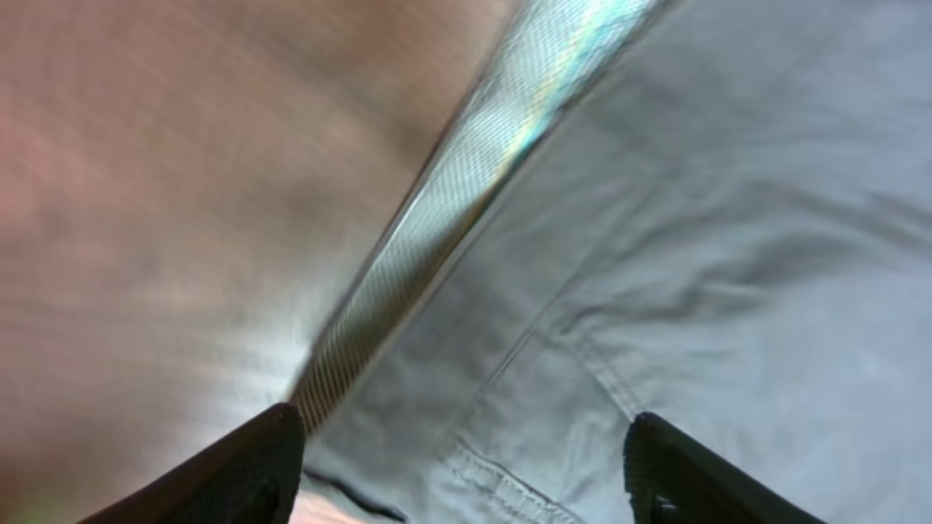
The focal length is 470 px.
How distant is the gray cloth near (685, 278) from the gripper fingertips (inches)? 4.1 inches
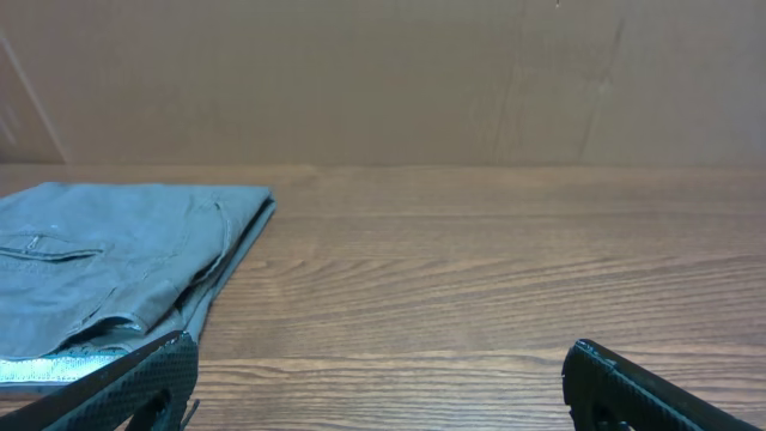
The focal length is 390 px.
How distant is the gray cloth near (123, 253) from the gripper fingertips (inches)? 13.3 inches
